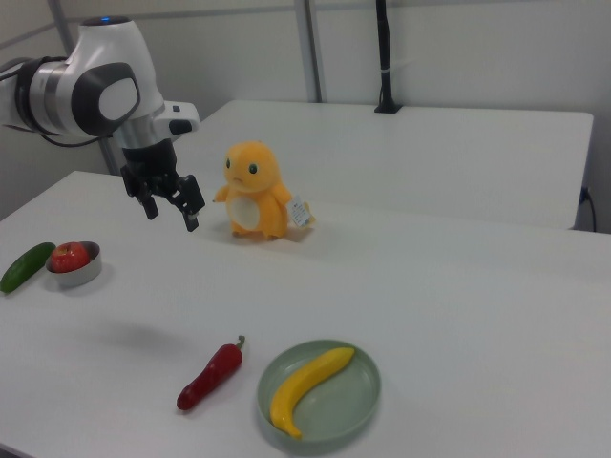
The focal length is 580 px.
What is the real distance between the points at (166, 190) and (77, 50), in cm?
25.5
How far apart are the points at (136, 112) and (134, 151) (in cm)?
7.4
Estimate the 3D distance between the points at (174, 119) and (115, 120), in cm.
11.4
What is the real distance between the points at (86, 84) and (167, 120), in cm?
15.1
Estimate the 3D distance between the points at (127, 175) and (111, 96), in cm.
23.4
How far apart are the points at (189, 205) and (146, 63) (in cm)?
22.6
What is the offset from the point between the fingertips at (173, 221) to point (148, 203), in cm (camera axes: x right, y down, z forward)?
-4.3, -3.1, 0.1
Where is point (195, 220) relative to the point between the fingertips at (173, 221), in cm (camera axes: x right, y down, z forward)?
4.5, -0.1, -3.8
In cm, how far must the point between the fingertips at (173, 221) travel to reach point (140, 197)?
6.7
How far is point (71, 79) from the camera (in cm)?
72.7
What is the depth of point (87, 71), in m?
0.735
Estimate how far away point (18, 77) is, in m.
0.758
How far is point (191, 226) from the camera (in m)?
0.964
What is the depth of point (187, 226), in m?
0.963
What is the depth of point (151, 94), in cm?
84.0
